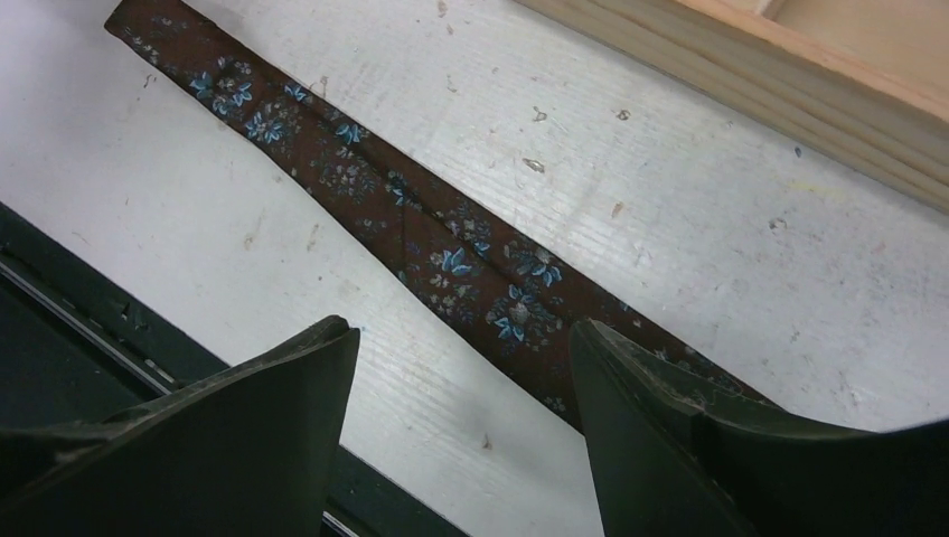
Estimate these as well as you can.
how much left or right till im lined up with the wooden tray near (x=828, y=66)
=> 11.7 centimeters right
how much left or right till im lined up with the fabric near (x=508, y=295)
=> 1.9 centimeters right
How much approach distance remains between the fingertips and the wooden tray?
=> around 6.5 centimeters
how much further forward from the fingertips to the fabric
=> around 4.4 centimeters
